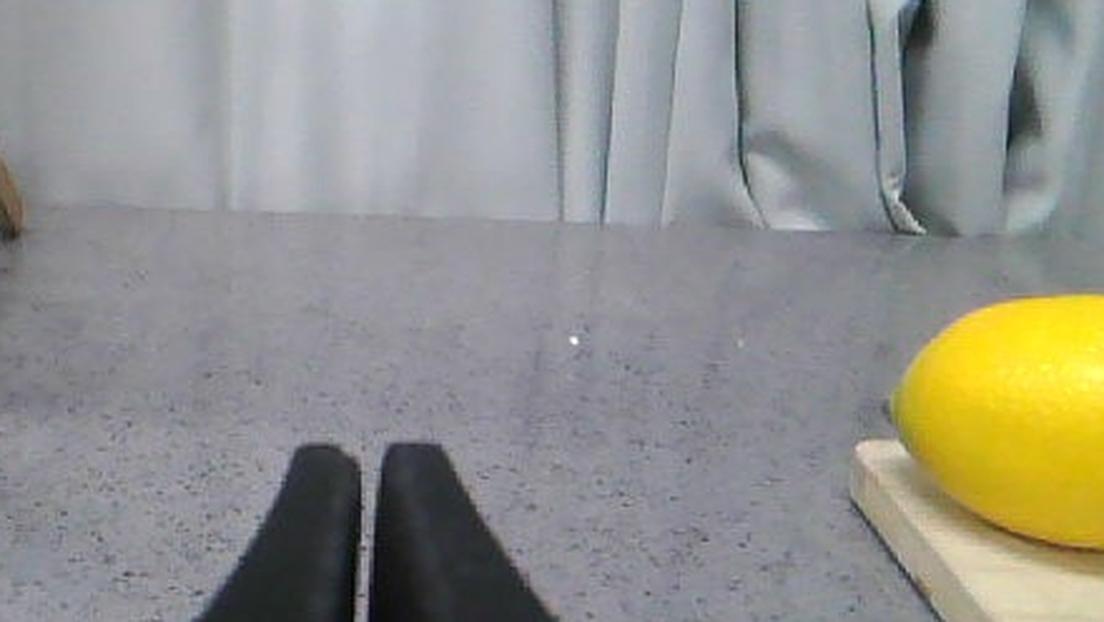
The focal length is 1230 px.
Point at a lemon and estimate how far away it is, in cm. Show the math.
Pixel: (1035, 407)
Edge pixels: (1031, 299), (1031, 535)
Size in pixels = 535 − 299 = 236 px
Real size ≈ 6.1 cm
Distance = focal length × real size / size in pixels = 1230 × 6.1 / 236 = 31.8 cm
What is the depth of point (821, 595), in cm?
34.0
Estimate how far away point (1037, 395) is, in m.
0.314
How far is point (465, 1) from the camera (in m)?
0.694
